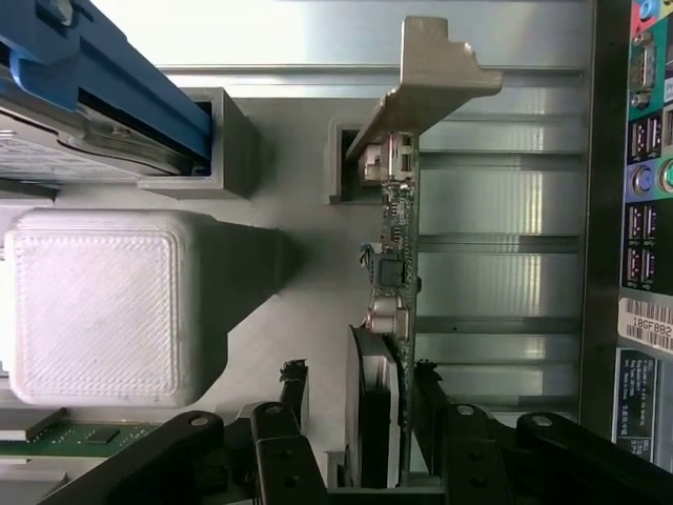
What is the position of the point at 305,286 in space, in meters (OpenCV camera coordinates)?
(-0.014, 0.014, 0.198)

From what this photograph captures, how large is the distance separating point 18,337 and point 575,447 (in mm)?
106

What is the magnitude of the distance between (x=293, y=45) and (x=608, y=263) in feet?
0.58

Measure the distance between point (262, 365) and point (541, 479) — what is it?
0.14 m

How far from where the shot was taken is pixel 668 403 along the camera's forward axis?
0.18 m

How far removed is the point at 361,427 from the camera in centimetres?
12.3

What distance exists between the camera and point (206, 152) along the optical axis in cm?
15.4

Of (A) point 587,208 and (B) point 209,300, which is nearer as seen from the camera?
(B) point 209,300

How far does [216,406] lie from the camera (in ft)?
0.66

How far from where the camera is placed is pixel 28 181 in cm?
17.9

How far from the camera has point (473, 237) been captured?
0.20 meters

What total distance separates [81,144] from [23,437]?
0.15m

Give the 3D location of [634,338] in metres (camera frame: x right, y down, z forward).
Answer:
(0.127, 0.034, 0.174)

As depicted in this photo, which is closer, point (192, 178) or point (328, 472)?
point (192, 178)

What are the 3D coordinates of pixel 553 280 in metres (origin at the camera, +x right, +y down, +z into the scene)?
(0.105, 0.011, 0.198)

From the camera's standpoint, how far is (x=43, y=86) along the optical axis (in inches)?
2.78

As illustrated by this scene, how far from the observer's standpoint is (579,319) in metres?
0.19

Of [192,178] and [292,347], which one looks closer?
[192,178]

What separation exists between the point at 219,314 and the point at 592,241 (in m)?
0.18

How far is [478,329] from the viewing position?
0.20m

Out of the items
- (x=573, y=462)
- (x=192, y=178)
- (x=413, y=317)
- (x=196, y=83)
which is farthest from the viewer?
(x=196, y=83)

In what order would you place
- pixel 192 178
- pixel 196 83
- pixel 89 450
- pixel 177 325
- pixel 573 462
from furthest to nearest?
pixel 196 83
pixel 89 450
pixel 192 178
pixel 573 462
pixel 177 325

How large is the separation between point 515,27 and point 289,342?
0.599ft
